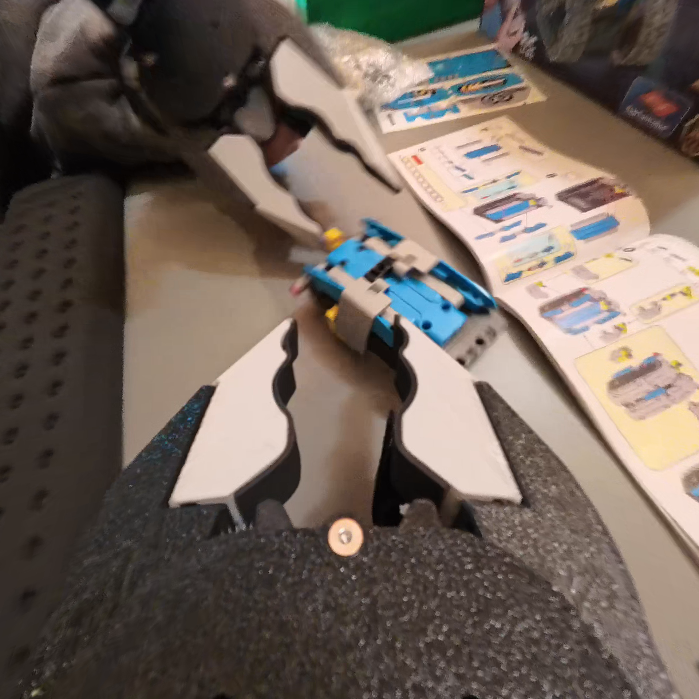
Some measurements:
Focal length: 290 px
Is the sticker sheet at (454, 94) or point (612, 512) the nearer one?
point (612, 512)
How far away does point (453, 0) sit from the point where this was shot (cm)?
roughly 36.6 cm
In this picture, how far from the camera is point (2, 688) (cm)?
roughly 12.2 cm
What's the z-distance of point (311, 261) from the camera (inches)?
roughly 9.2 in
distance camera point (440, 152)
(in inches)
roughly 10.8 in
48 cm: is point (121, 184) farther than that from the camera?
no
